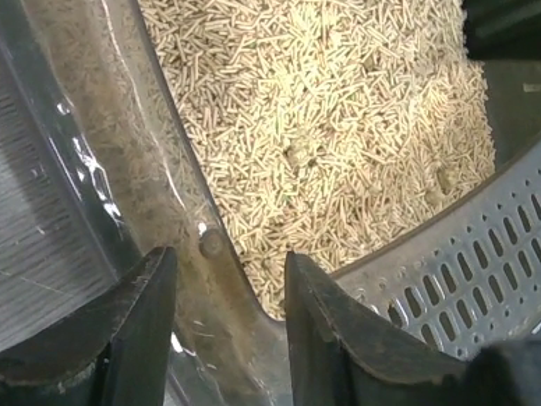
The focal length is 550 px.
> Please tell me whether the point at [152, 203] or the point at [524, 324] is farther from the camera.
The point at [524, 324].
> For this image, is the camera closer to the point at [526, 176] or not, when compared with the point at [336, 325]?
No.
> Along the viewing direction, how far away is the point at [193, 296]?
149 mm.
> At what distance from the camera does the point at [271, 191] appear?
235 mm.
